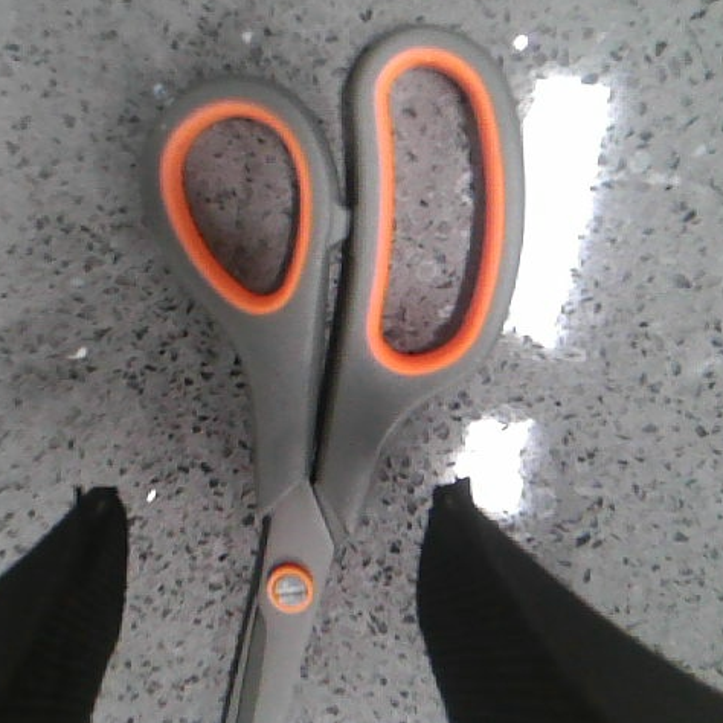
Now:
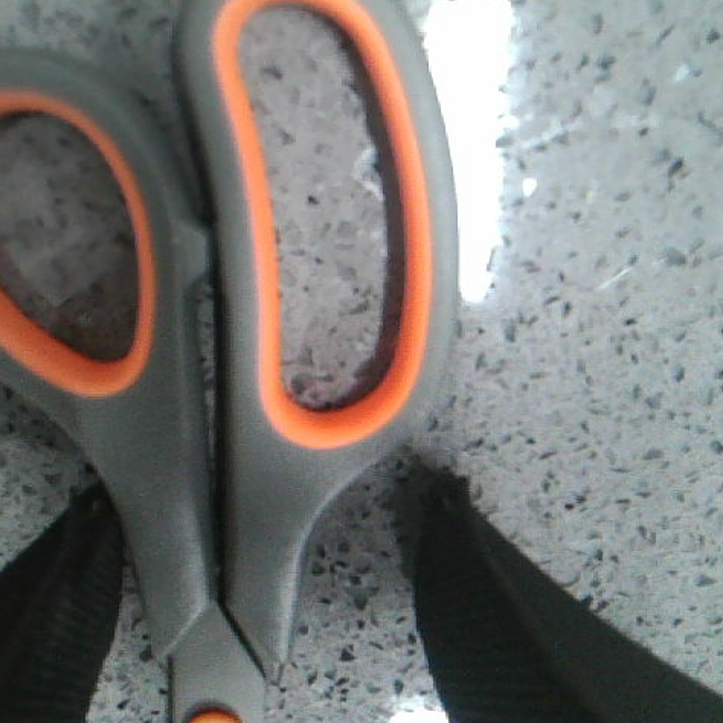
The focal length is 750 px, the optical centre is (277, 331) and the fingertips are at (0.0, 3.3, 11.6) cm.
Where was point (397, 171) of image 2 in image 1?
[486, 190]
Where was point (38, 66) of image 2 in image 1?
[259, 88]
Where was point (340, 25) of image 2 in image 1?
[461, 86]
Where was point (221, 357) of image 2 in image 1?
[340, 305]
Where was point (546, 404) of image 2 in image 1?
[573, 378]
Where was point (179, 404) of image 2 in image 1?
[306, 332]
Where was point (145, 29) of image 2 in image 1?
[329, 74]
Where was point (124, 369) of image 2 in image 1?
[272, 300]
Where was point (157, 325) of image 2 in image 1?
[304, 271]
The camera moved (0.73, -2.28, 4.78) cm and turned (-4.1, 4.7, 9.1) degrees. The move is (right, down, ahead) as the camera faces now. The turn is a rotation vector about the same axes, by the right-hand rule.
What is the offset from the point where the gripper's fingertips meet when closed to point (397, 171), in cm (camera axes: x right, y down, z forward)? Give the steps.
In image 1: (486, 190)
Lens distortion: small
With the camera's turn undone = (486, 190) rotated by (4.1, -4.7, -9.1) degrees = (395, 110)
Parallax in y = 110 - 171 = -61 px
Pixels from centre = 110 - 331 = -221 px
Depth = (focal length · move down - pixels from centre · move ahead) / parallax = (750 · (-2.28) - (-221) · 4.78) / (-61) = (-1710 - (-1056.38)) / (-61) = -653.62 / (-61) = 10.7 cm
Right of the camera = (x - centre x) · depth / focal length = (397 - 277) · 10.7 / 750 = 1.7 cm
Down from the camera = (y - centre y) · depth / focal length = (171 - 331) · 10.7 / 750 = -2.3 cm
From the fingertips = (right, down, depth) - fingertips = (1.7, -2.3, 10.7) - (0.0, 3.3, 11.6) = (1.7, -5.6, -0.9) cm
Would closing now pinch that exact spot? no
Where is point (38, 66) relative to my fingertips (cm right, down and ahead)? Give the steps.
In image 1: (259, 88)
Lens distortion: small
With the camera's turn undone = (259, 88) rotated by (4.1, -4.7, -9.1) degrees = (152, 36)
Parallax in x = 152 - 38 = 114 px
Pixels from centre = 152 - 277 = -125 px
Depth = (focal length · move right - pixels from centre · move ahead) / parallax = (750 · 0.73 - (-125) · 4.78) / 114 = (547.5 - (-597.5)) / 114 = 1145 / 114 = 10.0 cm
Right of the camera = (x - centre x) · depth / focal length = (38 - 277) · 10.0 / 750 = -3.2 cm
Down from the camera = (y - centre y) · depth / focal length = (66 - 331) · 10.0 / 750 = -3.5 cm
From the fingertips = (right, down, depth) - fingertips = (-3.2, -3.5, 10.0) - (0.0, 3.3, 11.6) = (-3.2, -6.8, -1.6) cm
Would closing now pinch that exact spot? no
